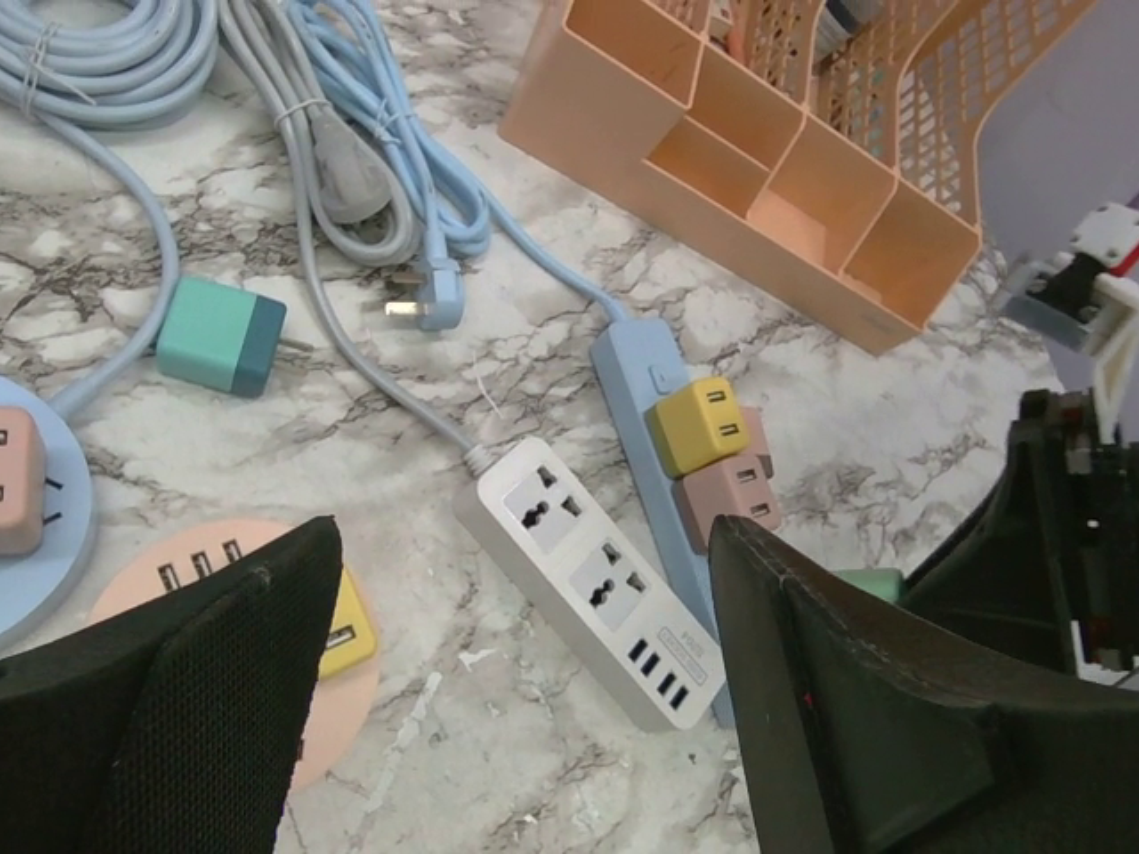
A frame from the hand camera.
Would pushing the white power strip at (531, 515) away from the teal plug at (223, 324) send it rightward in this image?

Yes

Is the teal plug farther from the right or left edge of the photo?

Right

